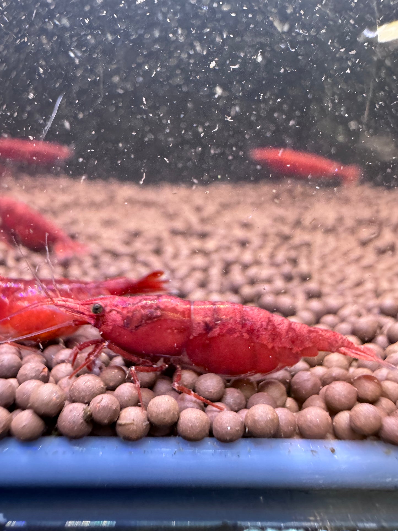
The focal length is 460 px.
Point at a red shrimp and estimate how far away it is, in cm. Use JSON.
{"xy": [199, 334], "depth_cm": 3.9}
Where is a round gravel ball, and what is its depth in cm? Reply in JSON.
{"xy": [75, 420], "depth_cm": 3.1}
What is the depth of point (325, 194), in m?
0.047
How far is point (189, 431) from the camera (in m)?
0.031
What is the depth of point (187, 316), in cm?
3.9
